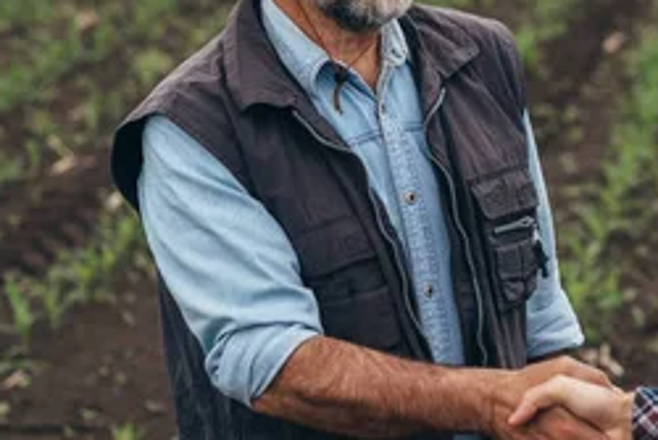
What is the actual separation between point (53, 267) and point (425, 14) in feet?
13.5

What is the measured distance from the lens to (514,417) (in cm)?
227

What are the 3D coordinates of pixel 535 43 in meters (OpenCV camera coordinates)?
(1.40, -1.20, 9.23)

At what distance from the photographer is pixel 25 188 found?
7400 mm

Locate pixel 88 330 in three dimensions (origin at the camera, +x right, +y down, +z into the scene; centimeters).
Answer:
(-103, 47, 605)

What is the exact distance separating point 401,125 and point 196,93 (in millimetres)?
388

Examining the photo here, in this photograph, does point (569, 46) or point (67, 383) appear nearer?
point (67, 383)

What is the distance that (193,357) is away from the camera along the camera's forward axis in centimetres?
253

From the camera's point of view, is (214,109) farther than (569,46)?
No

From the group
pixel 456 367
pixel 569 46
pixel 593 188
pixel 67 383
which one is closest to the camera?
pixel 456 367

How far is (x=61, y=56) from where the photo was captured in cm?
922

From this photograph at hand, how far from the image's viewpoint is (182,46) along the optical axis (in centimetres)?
958

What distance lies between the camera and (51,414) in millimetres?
5424

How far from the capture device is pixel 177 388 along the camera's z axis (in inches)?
102

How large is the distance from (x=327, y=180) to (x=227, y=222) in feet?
0.65

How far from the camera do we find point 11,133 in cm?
813

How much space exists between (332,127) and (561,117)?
5846mm

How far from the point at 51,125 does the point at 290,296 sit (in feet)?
19.8

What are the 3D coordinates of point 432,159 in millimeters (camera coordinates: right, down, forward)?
(190, -111, 2499)

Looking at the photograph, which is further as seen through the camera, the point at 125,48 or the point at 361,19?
the point at 125,48

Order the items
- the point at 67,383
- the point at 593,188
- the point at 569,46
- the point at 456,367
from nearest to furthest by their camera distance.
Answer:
the point at 456,367, the point at 67,383, the point at 593,188, the point at 569,46

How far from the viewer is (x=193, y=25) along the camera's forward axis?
1006 centimetres

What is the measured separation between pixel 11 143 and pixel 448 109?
5.77 m
